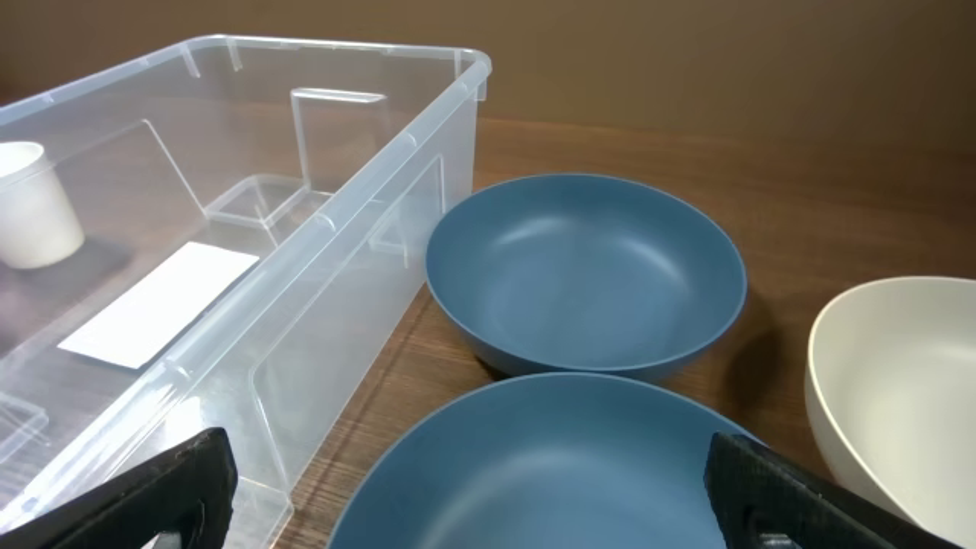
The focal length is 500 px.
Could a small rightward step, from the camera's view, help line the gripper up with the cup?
No.
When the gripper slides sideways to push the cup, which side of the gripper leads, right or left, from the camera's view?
Left.
